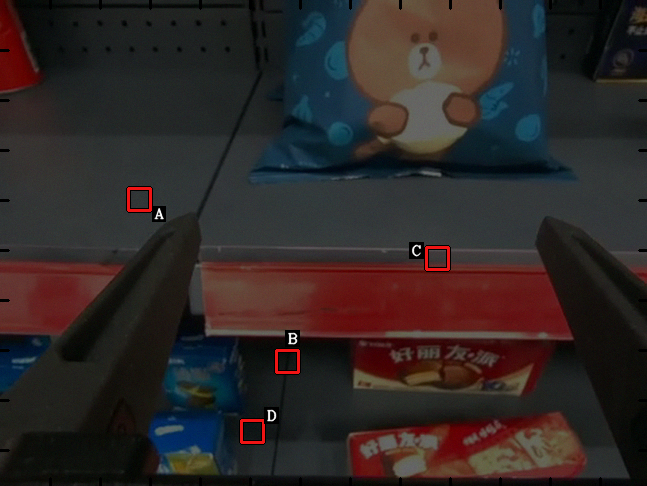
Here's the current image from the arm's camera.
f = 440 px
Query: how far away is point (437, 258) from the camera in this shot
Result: 22.7 cm.
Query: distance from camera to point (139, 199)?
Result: 27.5 cm.
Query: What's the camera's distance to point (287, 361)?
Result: 65.0 cm.
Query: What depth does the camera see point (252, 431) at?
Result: 58.2 cm.
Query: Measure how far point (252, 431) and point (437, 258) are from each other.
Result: 45.5 cm.
